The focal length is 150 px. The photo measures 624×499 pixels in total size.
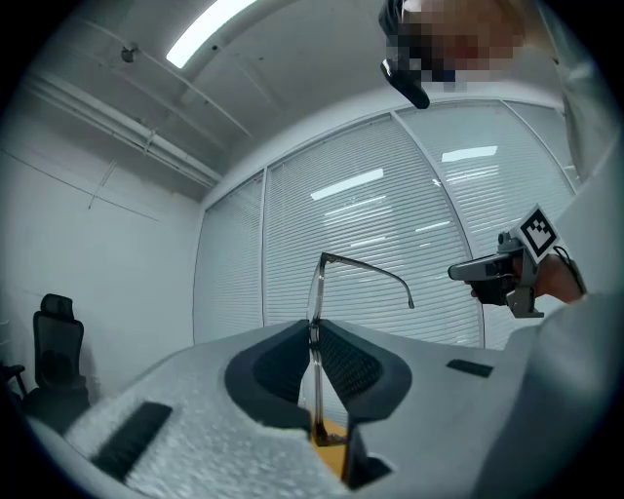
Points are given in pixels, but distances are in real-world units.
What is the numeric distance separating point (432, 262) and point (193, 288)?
2.053 m

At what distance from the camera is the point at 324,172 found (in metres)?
0.903

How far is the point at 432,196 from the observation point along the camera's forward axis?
0.570 meters

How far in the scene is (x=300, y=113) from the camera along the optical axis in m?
1.233

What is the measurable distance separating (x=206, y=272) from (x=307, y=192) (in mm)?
1238

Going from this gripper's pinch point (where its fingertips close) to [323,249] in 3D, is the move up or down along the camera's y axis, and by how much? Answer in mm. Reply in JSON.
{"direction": "up", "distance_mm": 47}

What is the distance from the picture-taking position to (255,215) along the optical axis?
1.080 m

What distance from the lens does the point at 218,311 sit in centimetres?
103.8

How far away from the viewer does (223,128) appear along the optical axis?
63.44 inches

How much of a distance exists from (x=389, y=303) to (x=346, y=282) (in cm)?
21.4

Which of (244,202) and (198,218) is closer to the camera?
(244,202)

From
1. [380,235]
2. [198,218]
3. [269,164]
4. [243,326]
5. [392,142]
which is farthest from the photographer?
[198,218]

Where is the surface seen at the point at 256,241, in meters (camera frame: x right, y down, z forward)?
(-0.396, -0.047, 1.000)

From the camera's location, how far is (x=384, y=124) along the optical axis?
0.786m

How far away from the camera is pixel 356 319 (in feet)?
2.001

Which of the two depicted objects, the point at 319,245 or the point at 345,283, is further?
the point at 319,245

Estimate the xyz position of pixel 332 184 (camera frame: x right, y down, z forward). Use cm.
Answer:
(12.1, -38.5, 84.7)

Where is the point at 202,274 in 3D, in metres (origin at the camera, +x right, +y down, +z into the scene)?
(-1.143, 0.275, 1.300)

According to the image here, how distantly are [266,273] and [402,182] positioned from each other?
0.934 m

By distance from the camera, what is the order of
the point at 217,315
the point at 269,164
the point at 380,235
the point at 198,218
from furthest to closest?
the point at 198,218, the point at 269,164, the point at 217,315, the point at 380,235

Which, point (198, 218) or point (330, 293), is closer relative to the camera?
point (330, 293)

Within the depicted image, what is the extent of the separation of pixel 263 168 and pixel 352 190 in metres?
0.884

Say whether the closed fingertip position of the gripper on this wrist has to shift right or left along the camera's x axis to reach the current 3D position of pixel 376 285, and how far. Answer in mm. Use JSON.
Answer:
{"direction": "right", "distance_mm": 274}

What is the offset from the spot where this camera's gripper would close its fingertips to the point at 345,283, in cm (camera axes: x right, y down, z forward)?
(14.6, 11.4, 56.5)

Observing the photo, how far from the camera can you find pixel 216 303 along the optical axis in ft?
3.515

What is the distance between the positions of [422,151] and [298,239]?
0.863 m

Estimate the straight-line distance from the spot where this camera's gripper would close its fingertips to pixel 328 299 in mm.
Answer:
619
